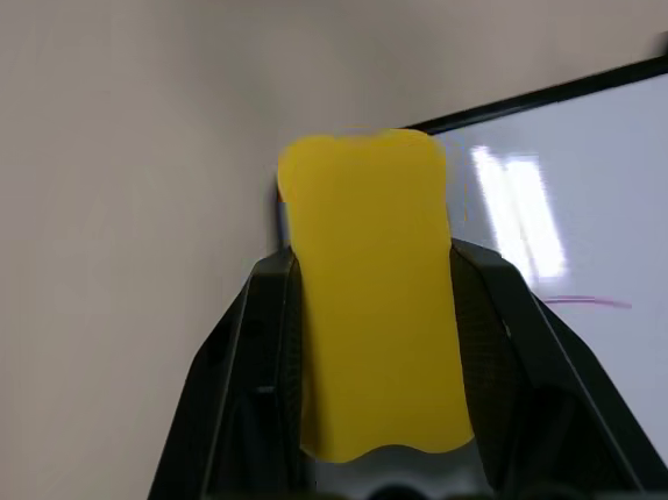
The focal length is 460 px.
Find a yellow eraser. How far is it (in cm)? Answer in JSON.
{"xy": [363, 198], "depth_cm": 9.5}
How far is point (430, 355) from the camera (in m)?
0.088
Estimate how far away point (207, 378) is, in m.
0.064
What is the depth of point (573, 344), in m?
0.066
